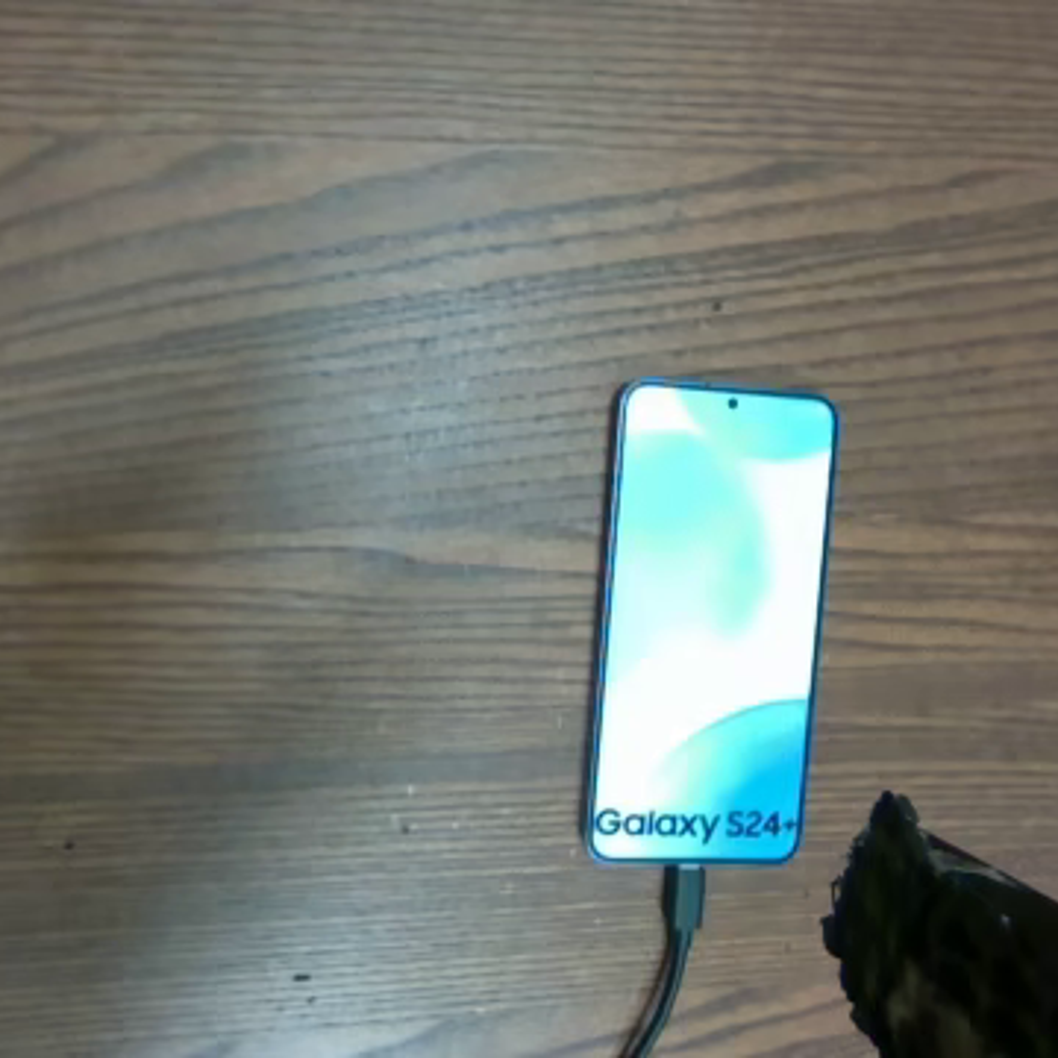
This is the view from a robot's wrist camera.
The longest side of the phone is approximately 16cm.
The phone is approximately 7cm in width.
